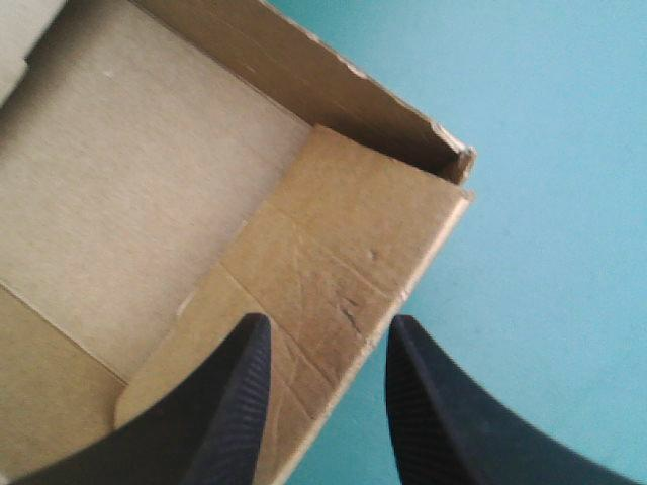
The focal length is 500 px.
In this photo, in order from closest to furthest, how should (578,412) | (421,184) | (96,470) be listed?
(96,470), (421,184), (578,412)

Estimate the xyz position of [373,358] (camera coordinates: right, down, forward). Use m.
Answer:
(0.028, 0.077, 0.277)

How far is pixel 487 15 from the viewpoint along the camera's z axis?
28.2 cm

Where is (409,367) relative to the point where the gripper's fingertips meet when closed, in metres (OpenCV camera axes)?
(0.015, -0.004, -0.028)

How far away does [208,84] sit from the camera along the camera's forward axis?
282mm

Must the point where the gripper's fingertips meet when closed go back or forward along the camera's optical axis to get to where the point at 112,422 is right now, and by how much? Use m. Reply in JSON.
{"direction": "forward", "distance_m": 0.109}

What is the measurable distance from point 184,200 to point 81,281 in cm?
7.2

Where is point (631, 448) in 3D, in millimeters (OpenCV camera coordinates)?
(164, 122, 266)

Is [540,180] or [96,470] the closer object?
[96,470]

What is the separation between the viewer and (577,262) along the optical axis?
27.4 centimetres

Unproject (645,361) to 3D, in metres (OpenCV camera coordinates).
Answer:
(0.172, 0.076, 0.269)

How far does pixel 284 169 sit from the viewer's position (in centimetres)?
27.7

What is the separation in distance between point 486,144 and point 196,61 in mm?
169

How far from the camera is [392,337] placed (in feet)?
0.358

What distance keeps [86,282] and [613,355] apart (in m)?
0.289

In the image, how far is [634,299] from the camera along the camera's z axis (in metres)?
0.271

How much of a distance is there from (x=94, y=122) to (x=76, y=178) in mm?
33

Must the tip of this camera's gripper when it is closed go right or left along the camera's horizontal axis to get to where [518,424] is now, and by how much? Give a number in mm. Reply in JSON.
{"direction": "right", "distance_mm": 28}

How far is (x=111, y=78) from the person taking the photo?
28.5 centimetres

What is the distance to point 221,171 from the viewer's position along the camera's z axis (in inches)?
11.01

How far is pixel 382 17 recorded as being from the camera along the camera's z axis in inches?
11.21

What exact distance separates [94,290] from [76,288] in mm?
10

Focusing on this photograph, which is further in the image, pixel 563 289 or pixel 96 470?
pixel 563 289

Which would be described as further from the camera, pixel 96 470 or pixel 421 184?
pixel 421 184

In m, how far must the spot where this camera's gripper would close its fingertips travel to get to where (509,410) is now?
0.051

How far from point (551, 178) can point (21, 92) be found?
30.1cm

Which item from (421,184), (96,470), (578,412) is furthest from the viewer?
(578,412)
